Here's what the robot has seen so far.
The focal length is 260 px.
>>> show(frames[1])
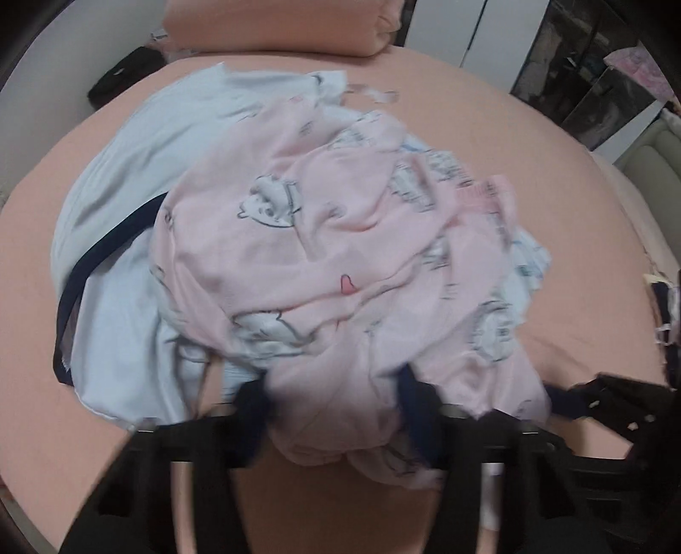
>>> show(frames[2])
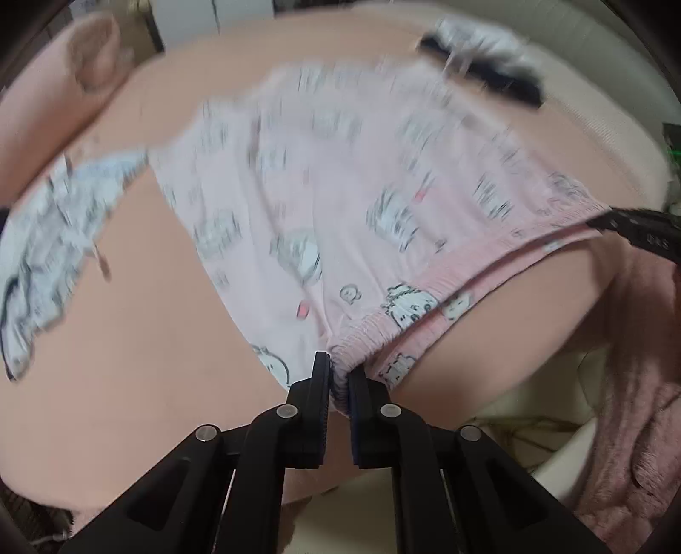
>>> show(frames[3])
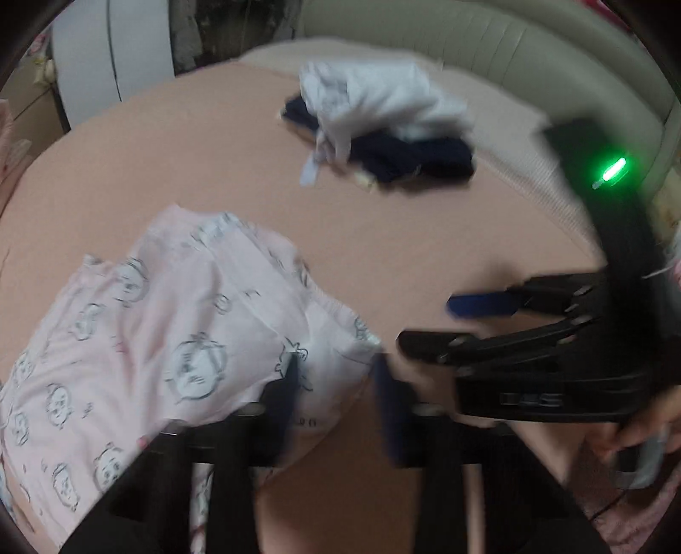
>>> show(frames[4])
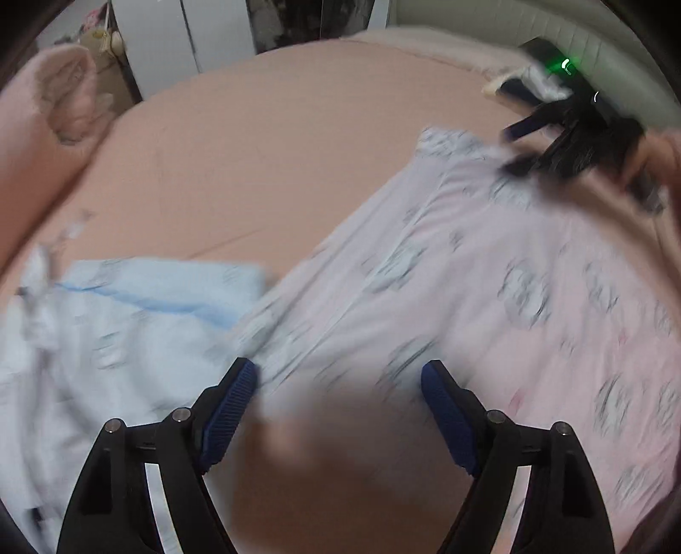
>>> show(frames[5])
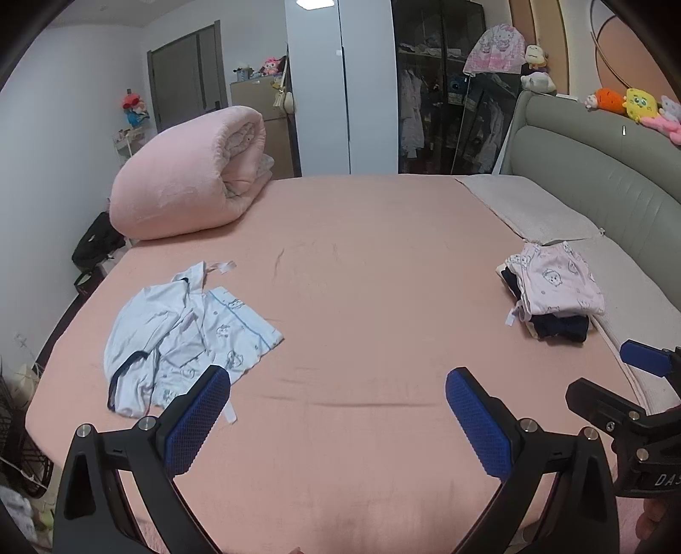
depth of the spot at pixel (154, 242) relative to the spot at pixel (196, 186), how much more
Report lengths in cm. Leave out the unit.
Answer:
17.4
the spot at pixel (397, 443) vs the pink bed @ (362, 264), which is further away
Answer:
pink bed @ (362, 264)
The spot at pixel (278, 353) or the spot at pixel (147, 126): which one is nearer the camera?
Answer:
spot at pixel (278, 353)
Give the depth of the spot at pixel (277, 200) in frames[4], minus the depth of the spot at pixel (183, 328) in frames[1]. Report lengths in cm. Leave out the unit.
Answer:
2.8
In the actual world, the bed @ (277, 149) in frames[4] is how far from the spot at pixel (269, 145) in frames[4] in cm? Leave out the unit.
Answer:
1.4
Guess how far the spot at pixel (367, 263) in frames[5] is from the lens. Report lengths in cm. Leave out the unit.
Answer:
61.9
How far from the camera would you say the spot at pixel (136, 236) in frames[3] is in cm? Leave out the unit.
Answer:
15.7
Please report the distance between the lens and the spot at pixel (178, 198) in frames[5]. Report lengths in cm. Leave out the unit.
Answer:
67.1
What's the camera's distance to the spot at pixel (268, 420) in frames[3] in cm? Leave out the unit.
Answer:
7.4
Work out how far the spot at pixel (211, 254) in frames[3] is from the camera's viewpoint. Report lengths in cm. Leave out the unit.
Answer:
15.2
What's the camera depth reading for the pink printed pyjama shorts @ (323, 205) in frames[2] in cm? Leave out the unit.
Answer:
14.9
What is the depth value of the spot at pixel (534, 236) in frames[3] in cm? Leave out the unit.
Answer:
19.8
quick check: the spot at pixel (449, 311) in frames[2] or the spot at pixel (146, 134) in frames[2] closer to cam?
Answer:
spot at pixel (449, 311) in frames[2]
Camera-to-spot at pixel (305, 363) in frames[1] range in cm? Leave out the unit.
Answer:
12.1
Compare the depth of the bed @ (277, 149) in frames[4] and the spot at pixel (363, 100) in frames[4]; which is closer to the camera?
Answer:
bed @ (277, 149) in frames[4]
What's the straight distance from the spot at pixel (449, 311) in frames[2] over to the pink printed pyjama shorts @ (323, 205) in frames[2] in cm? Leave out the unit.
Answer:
9.3
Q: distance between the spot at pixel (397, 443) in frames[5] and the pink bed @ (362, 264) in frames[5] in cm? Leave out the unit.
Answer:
41.2
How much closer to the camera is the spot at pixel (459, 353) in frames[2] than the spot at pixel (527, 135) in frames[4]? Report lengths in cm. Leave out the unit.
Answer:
8.2
